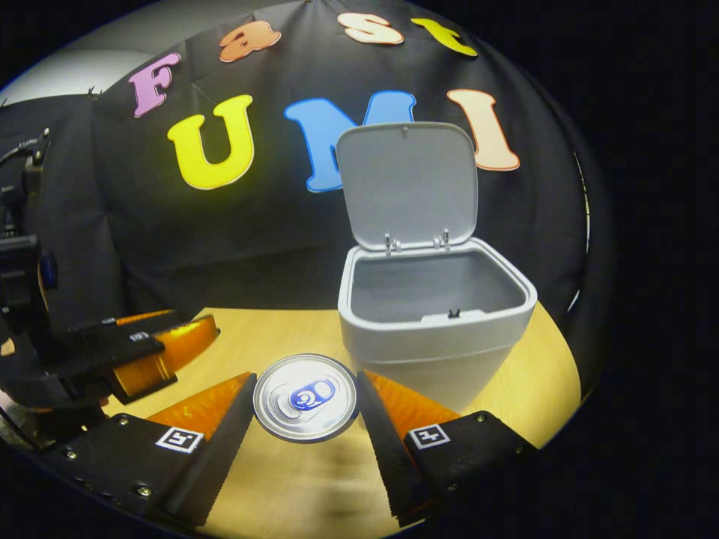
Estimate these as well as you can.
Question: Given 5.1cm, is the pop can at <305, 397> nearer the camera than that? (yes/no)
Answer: No.

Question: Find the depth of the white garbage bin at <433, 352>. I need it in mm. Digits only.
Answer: 195

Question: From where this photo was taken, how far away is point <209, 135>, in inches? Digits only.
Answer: 18.5

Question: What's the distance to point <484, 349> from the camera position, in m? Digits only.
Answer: 0.196

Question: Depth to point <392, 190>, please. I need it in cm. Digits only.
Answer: 30.1

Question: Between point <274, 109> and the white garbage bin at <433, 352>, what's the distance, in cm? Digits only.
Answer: 67.1

